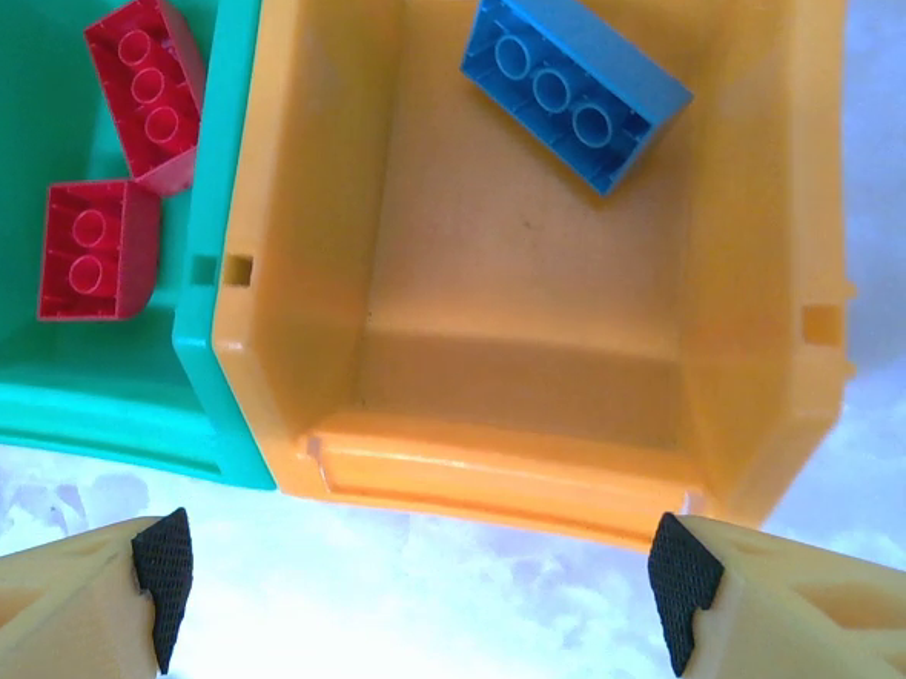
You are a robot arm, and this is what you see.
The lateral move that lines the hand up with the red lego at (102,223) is 10.9 cm to the left.
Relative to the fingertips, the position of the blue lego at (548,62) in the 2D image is higher.
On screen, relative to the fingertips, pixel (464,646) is lower.
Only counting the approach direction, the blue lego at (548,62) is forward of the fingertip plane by 12.2 cm.
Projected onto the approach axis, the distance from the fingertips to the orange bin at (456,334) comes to 10.6 cm.
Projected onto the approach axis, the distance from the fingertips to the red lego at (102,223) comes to 13.4 cm.
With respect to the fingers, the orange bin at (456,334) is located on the right.
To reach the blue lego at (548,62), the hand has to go right.
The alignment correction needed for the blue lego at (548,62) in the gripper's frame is 3.9 cm to the right and 6.3 cm up.
